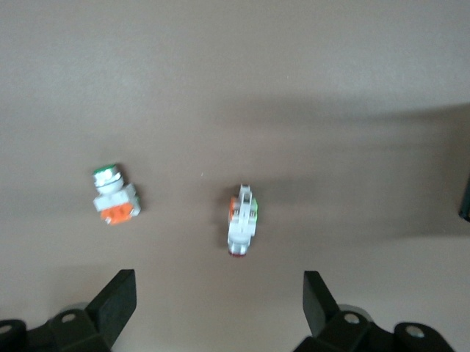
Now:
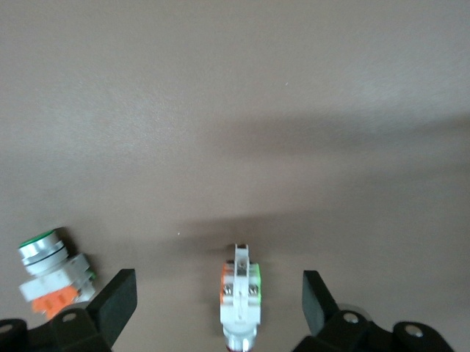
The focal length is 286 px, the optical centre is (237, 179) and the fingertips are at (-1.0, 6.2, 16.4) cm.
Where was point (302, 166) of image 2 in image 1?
[292, 136]
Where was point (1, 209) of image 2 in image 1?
[77, 145]
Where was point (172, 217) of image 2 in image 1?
[198, 162]
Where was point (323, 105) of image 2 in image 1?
[311, 91]
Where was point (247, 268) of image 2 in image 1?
[250, 199]
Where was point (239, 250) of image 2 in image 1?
[243, 188]
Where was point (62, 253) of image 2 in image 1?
[121, 180]
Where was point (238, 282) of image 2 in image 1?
[243, 207]
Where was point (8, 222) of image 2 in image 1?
[81, 156]
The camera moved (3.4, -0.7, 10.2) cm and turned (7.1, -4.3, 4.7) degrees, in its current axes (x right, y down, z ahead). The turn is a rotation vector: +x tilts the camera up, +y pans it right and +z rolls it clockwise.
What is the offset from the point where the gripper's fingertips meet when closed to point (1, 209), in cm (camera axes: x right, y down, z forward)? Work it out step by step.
Same point in image 1: (77, 145)
Lens distortion: small
Corrected for the turn = (77, 145) rotated by (-7.1, 4.3, -4.7) degrees = (104, 193)
Parallax in x = 104 - 1 = 103 px
Pixels from centre = 104 - 237 = -133 px
Depth = (focal length × move right - pixels from centre × move ahead) / parallax = (286 × 3.4 - (-133) × 10.2) / 103 = (972.4 - (-1356.6)) / 103 = 2329 / 103 = 22.6 cm
Right of the camera ≈ -18.9 cm
Down from the camera ≈ 2.4 cm
Offset = (right, down, depth) - fingertips = (-18.9, 2.4, 22.6) - (-1.0, 6.2, 16.4) = (-17.9, -3.8, 6.2) cm
Between the fingers? no
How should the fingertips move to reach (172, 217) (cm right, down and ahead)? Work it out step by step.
Same point in image 1: (198, 162)
Lens distortion: small
Corrected for the turn = (198, 162) rotated by (-7.1, 4.3, -4.7) degrees = (220, 200)
Parallax in x = 220 - 172 = 48 px
Pixels from centre = 220 - 237 = -17 px
Depth = (focal length × move right - pixels from centre × move ahead) / parallax = (286 × 3.4 - (-17) × 10.2) / 48 = (972.4 - (-173.4)) / 48 = 1145.8 / 48 = 23.9 cm
Right of the camera = (x - centre x) × depth / focal length = (172 - 237) × 23.9 / 286 = -5.4 cm
Down from the camera = (y - centre y) × depth / focal length = (217 - 179) × 23.9 / 286 = 3.2 cm
Offset = (right, down, depth) - fingertips = (-5.4, 3.2, 23.9) - (-1.0, 6.2, 16.4) = (-4.4, -3.0, 7.5) cm
Between the fingers? no
